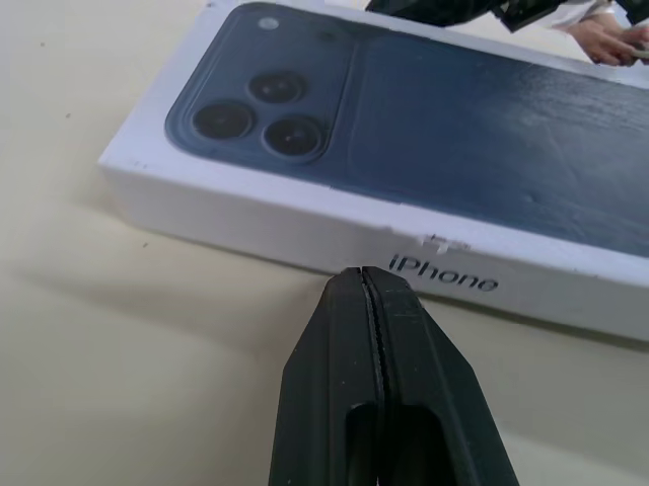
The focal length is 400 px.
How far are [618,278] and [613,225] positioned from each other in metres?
0.015

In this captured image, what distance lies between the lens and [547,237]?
0.087 meters

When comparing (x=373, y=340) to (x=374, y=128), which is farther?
(x=374, y=128)

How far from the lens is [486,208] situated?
9.0 centimetres

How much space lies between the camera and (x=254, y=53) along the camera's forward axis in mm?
115

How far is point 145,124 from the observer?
9.5 cm

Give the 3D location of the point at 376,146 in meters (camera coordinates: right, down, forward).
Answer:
(0.013, -0.025, 0.099)

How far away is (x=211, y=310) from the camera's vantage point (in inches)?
3.93

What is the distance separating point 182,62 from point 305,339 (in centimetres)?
8.6

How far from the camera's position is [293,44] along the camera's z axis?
0.119 m

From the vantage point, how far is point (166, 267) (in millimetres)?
105

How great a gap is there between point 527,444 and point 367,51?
116 millimetres

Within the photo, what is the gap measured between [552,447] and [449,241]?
0.182ft

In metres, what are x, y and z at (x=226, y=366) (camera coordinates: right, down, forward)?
(-0.023, 0.028, 0.092)

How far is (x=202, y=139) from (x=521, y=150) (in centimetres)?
8.1

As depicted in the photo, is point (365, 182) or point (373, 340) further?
point (365, 182)

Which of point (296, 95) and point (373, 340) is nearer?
point (373, 340)

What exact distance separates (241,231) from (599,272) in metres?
0.081

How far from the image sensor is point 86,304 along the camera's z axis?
3.79 inches

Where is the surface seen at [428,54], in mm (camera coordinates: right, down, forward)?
(33, -61, 126)

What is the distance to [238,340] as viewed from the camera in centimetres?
9.6
